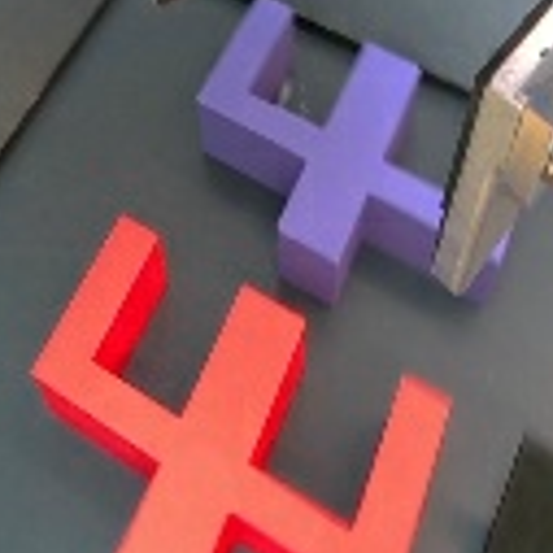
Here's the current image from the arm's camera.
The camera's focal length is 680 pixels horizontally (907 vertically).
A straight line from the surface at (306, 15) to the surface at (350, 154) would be 100mm long.
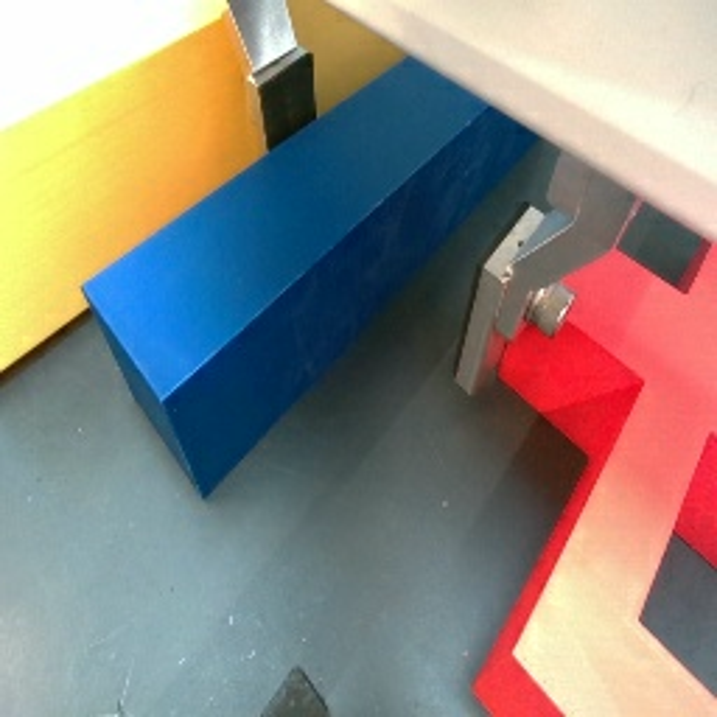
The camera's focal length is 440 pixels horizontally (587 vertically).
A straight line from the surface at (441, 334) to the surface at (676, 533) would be 77mm long.
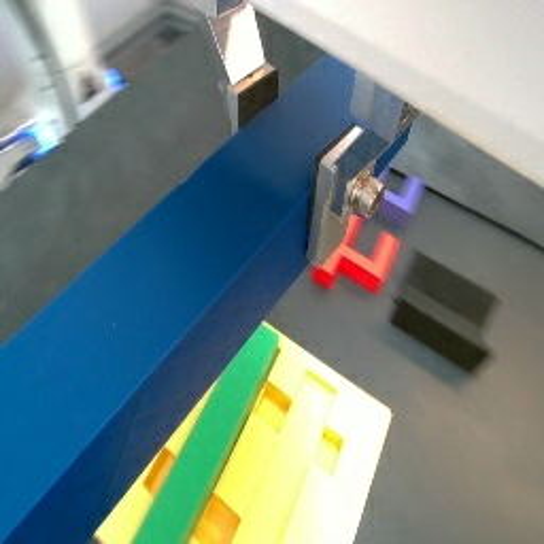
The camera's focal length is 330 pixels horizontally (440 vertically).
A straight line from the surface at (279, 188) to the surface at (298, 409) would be 275mm long.
